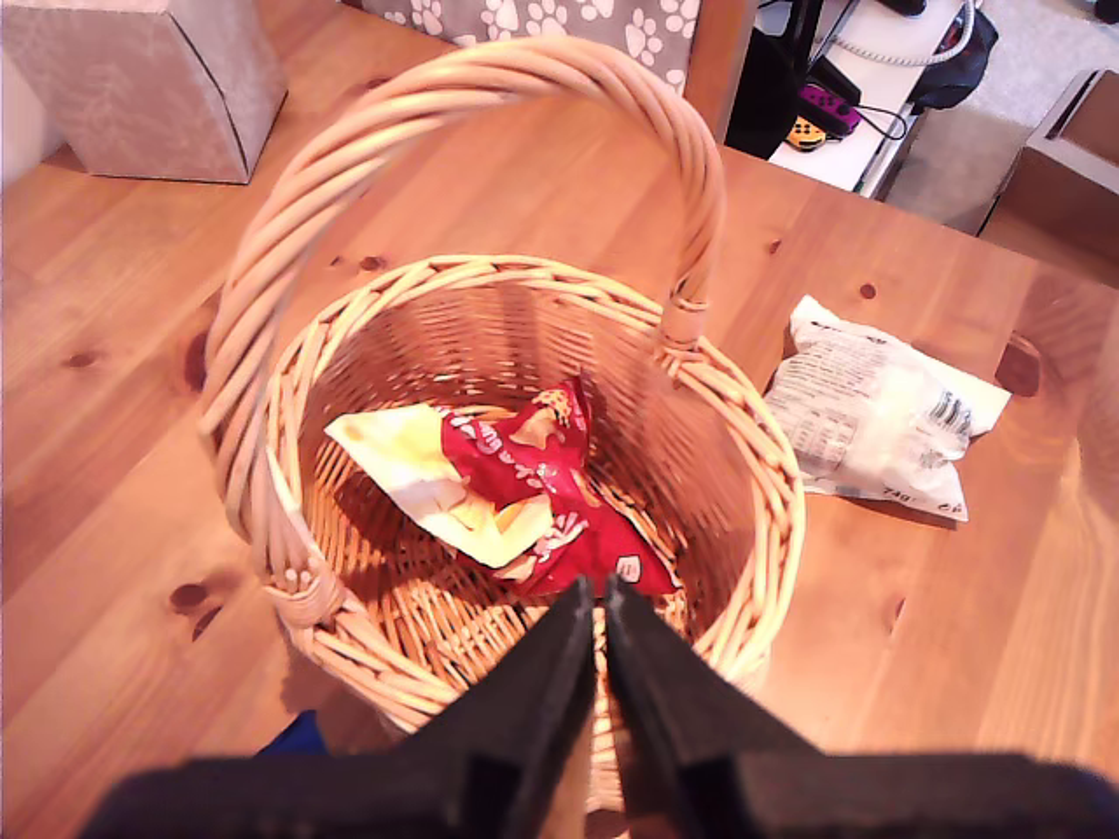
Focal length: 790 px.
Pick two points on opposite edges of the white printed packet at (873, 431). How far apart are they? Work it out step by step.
Physical size ≈ 8.5 cm
Edges: (851, 496), (905, 343)
Size in pixels = √((905 - 851)² + (496 - 343)²) = 162 px
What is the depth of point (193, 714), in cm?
35.1
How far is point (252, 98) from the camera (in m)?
0.507
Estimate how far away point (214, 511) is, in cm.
40.0
